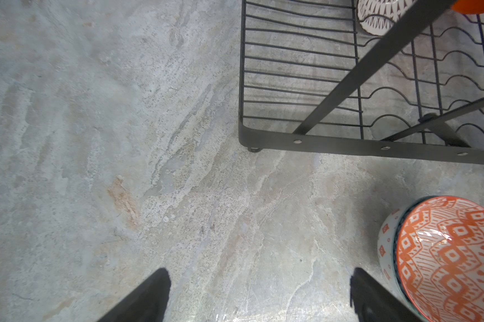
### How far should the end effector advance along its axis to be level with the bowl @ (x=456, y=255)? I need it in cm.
8.5 cm

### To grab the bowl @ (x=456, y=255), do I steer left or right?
right

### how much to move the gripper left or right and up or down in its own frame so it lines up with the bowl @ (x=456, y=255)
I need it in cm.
right 22.3 cm / down 8.8 cm

